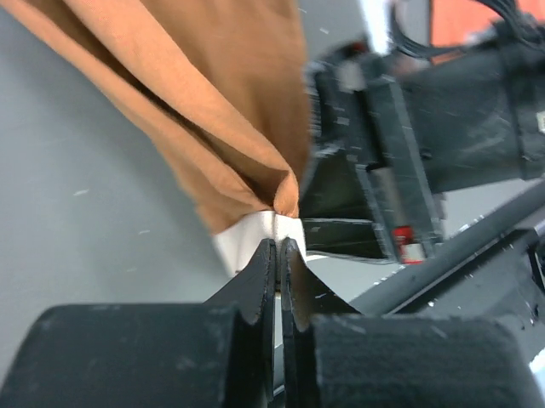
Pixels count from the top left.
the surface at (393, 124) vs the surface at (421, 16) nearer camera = the surface at (393, 124)
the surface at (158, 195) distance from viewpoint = 19.8 cm
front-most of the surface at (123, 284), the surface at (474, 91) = the surface at (474, 91)
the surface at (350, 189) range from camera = 15.7 cm
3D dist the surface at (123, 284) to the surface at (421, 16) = 30.4 cm
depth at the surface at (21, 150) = 17.2 cm
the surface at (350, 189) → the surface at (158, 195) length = 11.3 cm
